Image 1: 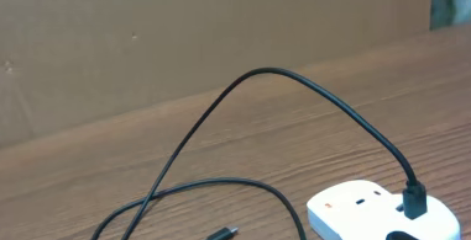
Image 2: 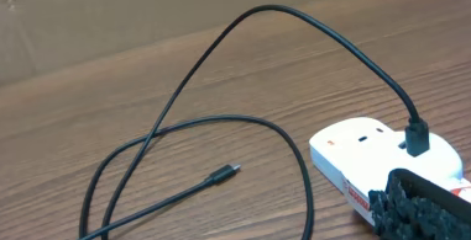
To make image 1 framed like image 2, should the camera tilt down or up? Down.
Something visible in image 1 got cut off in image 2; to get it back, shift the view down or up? Up.
